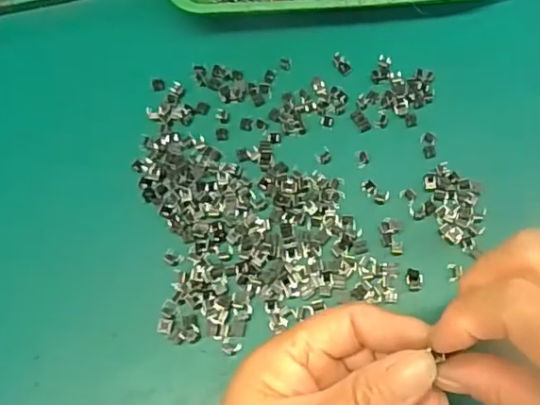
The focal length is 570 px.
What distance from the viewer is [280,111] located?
0.33m

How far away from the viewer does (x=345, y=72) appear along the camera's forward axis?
331 millimetres

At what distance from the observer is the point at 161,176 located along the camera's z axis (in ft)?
1.07

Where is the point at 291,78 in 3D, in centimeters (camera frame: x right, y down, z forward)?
(1.3, -7.3, 33.6)

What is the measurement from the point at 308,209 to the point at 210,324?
0.07m

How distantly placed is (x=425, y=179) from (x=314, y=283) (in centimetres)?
8.1

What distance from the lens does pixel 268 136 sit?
0.33 meters

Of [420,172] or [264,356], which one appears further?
[420,172]

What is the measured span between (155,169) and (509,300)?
214 millimetres

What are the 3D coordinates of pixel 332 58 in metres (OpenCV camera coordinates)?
(0.038, -0.086, 0.334)

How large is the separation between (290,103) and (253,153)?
3.7 cm

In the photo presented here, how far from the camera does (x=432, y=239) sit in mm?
290

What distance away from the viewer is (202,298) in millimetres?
298

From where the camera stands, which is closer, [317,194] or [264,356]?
[264,356]

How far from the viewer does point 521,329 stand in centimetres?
16.9

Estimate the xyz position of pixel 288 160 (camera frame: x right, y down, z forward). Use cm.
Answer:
(1.1, -2.3, 31.8)

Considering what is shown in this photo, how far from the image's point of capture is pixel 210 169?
323 mm

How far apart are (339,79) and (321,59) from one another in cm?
1.7

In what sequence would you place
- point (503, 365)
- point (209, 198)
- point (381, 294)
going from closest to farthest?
point (503, 365)
point (381, 294)
point (209, 198)

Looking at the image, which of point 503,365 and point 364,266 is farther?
point 364,266

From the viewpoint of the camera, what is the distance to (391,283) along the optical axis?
11.21 inches

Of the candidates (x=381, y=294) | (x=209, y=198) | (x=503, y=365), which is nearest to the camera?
(x=503, y=365)

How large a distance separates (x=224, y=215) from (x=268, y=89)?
0.08 m
